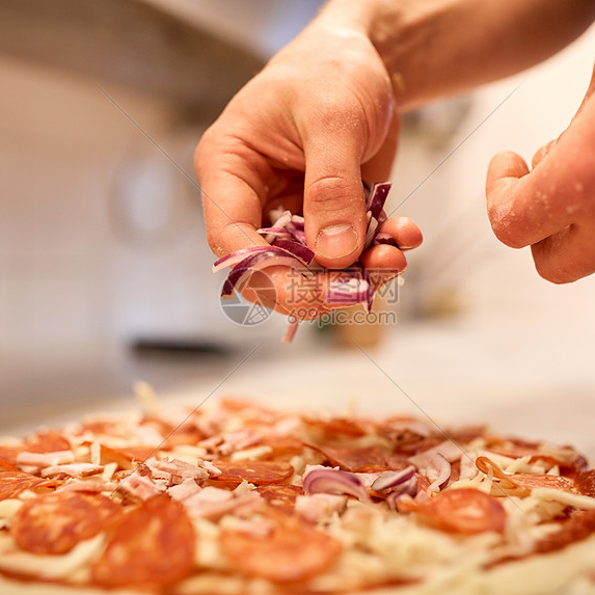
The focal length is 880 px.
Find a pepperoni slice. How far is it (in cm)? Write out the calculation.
Position in the image: (281, 551)
Edge pixels: (221, 549), (341, 551)
Span in the image = √((341 − 221)² + (551 − 549)²) = 120 px
Actual span ≈ 4.6 cm
Distance from the camera = focal length × actual span / span in the image = 880 × 4.6 / 120 = 33.7 cm
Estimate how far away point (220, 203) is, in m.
0.493
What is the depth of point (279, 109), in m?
0.505
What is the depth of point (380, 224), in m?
0.476
